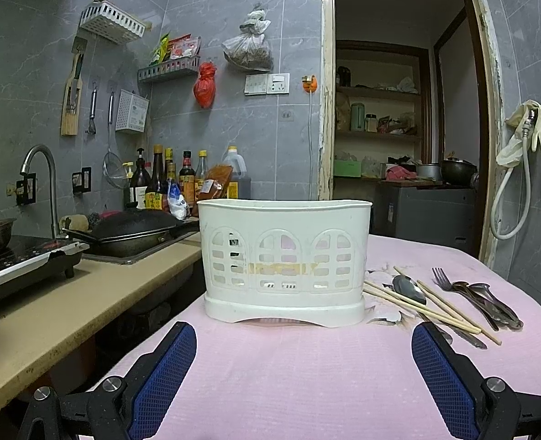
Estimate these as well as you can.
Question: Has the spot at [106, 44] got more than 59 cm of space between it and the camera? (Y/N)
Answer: Y

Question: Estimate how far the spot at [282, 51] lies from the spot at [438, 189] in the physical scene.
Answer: 100.2 cm

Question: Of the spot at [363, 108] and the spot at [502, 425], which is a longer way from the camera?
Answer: The spot at [363, 108]

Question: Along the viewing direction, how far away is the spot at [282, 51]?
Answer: 96.9 cm

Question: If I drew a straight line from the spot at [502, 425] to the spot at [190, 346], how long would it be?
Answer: 11.2 cm

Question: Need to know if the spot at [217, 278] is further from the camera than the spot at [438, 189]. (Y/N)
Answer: N

